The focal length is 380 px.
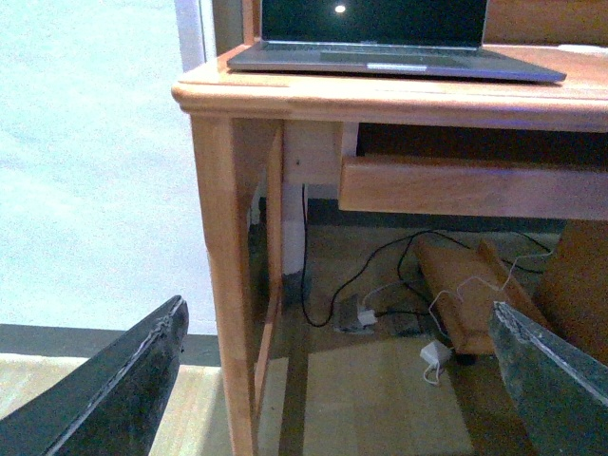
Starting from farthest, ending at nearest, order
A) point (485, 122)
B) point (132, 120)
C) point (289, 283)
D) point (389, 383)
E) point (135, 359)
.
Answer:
point (289, 283) → point (389, 383) → point (132, 120) → point (485, 122) → point (135, 359)

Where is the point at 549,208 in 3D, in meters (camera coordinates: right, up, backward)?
(0.227, 0.023, -0.346)

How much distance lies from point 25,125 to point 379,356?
94.4cm

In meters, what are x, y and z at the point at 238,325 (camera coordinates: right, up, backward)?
(-0.080, -0.114, -0.469)

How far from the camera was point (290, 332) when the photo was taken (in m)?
1.09

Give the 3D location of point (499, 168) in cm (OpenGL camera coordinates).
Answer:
(17.3, 5.7, -33.3)

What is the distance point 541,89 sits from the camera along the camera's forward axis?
1.016ft

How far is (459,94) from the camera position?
0.29m

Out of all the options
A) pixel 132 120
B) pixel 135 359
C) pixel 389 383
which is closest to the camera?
pixel 135 359

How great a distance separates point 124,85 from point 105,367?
2.093ft

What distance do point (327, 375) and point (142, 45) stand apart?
0.83 metres

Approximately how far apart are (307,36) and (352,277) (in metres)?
0.91

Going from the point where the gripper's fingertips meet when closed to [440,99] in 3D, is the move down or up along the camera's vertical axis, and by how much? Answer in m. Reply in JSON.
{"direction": "up", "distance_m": 0.123}

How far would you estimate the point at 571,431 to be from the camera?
0.07 meters

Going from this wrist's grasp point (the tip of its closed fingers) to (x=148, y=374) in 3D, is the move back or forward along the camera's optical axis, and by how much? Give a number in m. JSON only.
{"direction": "back", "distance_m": 0.022}

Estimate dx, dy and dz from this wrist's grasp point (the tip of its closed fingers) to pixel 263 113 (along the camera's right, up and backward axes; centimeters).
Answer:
(-4.0, 11.6, -19.8)

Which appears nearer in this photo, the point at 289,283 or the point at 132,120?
the point at 132,120

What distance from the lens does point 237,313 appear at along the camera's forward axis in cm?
45.7

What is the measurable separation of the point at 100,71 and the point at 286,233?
0.57 metres

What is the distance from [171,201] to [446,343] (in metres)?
0.85

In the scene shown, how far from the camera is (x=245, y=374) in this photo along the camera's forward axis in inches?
20.69

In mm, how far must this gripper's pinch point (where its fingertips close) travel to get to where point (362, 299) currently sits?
1142

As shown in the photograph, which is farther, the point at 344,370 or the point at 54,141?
the point at 344,370

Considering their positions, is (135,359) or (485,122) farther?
(485,122)

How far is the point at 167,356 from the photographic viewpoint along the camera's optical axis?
0.09m

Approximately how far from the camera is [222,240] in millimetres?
397

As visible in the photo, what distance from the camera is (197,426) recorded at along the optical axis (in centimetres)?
84.4
